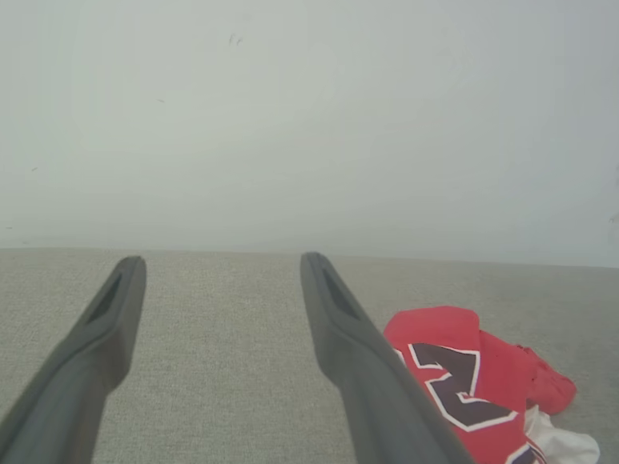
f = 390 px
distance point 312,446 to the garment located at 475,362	4.8 inches
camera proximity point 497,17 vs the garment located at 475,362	The garment located at 475,362
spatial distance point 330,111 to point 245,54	6.1 inches
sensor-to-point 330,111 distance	24.6 inches
